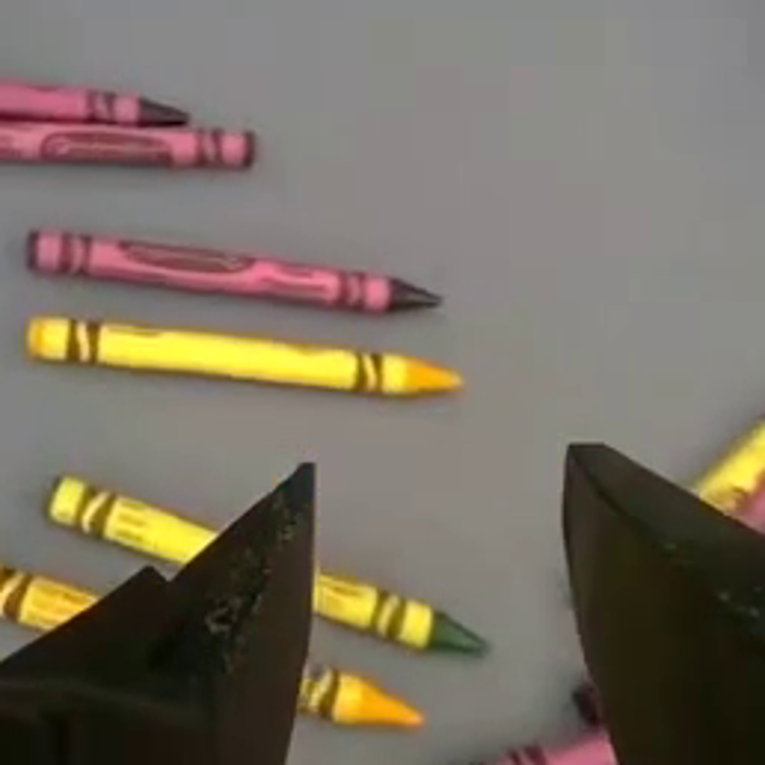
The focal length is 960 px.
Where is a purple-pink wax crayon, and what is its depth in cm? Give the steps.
Position in the image: (158, 265)
Edge pixels: (26, 248), (436, 297)
Size in the image = sqrt((436 - 26)**2 + (297 - 248)**2) = 413 px
True size ~ 9.1 cm
Distance from the camera = focal length * true size / size in the image = 960 * 9.1 / 413 = 21.2 cm
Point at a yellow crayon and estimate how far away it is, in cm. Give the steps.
Position in the image: (60, 339)
Edge pixels: (27, 336), (460, 380)
Size in the image = sqrt((460 - 27)**2 + (380 - 336)**2) = 435 px
True size ~ 9.3 cm
Distance from the camera = focal length * true size / size in the image = 960 * 9.3 / 435 = 20.5 cm
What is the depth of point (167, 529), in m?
0.186
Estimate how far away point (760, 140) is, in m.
0.268
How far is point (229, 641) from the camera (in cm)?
6.3
